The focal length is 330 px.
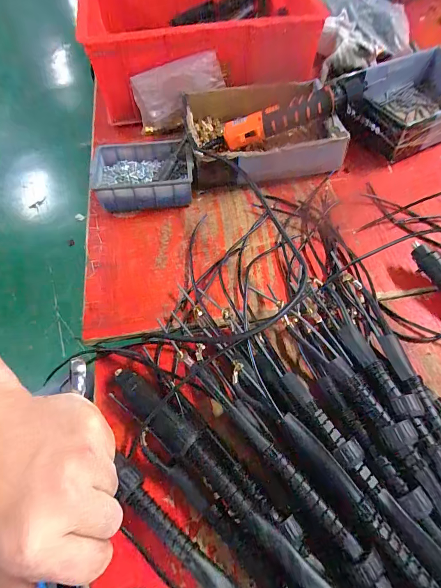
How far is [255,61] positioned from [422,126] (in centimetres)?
30.1

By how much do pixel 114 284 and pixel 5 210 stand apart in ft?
5.20

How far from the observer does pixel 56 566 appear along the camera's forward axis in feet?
0.56

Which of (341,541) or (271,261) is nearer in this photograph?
(341,541)

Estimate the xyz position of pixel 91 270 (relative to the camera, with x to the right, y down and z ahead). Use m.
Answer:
(-0.177, -0.032, 0.455)

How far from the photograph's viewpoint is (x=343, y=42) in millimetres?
659

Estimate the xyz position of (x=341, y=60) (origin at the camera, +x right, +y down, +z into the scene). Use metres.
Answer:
(0.247, -0.476, 0.673)

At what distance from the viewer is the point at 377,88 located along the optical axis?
2.103 feet

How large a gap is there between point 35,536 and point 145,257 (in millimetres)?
345

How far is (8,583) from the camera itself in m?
0.18

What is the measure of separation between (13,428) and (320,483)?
0.780ft

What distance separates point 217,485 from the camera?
0.30 metres

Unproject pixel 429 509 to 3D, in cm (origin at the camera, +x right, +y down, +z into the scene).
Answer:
(16.8, 17.3, 26.6)

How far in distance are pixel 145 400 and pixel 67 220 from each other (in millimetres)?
1478

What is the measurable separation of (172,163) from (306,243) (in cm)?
23.2

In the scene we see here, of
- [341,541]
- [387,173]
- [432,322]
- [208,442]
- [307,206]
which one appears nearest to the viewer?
[341,541]

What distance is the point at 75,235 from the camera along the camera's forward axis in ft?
4.95

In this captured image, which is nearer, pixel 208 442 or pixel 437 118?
pixel 208 442

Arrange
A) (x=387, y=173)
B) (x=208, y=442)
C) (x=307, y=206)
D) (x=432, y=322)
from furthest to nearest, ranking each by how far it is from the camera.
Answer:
(x=387, y=173) > (x=307, y=206) > (x=432, y=322) > (x=208, y=442)

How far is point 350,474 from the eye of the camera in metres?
0.28

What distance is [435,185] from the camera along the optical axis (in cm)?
54.9

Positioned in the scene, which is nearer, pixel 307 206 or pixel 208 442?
pixel 208 442

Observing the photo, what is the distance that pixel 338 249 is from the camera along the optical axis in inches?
18.06
